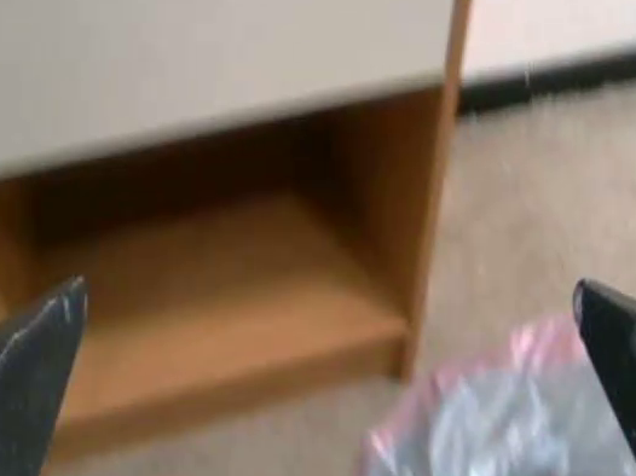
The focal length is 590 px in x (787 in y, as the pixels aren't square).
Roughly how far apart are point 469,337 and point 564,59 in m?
0.465

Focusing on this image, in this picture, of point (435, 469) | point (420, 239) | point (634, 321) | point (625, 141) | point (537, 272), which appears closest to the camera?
point (634, 321)

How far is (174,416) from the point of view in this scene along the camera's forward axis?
0.561 metres

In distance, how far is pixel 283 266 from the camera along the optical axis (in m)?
0.642

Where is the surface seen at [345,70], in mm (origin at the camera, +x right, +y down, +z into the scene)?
(18, -89, 429)

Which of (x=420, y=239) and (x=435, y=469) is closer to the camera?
(x=435, y=469)

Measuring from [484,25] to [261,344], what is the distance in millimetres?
537

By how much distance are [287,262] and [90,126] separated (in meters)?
0.295

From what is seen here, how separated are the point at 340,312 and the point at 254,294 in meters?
0.090

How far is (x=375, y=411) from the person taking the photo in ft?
2.014

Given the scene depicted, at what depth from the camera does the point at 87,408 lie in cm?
52.0

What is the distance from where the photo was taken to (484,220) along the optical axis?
2.729 feet

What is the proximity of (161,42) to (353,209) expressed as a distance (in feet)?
1.168

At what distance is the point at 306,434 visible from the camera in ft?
1.938

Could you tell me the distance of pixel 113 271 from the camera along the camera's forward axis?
62.4 cm

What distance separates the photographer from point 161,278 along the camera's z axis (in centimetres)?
62.3

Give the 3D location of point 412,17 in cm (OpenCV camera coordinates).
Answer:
(6.5, -11.5, 42.4)

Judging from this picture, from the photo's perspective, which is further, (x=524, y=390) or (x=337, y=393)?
(x=337, y=393)

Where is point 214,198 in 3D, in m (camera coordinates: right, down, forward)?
(-0.125, -0.035, 0.703)

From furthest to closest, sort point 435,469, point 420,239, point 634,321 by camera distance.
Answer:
point 420,239
point 435,469
point 634,321

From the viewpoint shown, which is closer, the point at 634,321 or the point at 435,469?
the point at 634,321

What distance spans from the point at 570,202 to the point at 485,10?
239 mm

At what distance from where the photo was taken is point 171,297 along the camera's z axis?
607mm
